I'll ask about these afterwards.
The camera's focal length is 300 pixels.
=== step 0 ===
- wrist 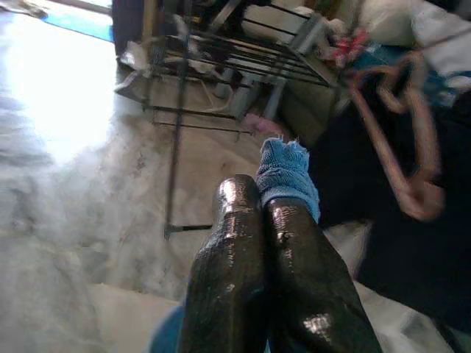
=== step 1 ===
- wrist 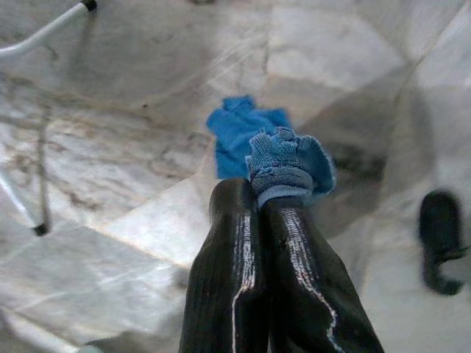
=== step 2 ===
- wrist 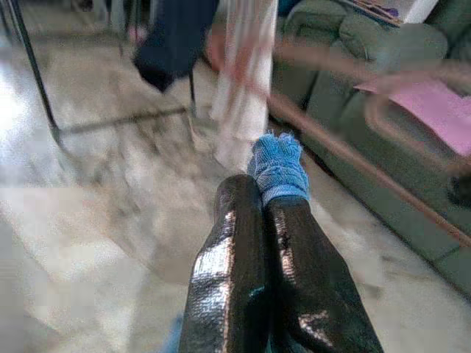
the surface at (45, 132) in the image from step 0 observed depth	115 cm.
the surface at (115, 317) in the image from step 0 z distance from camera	75 cm.
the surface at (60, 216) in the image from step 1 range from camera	76 cm.
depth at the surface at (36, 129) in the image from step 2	105 cm.
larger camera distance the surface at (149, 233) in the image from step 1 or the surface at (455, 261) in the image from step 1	The surface at (149, 233) in the image from step 1.
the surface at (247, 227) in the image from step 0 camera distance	7 cm.
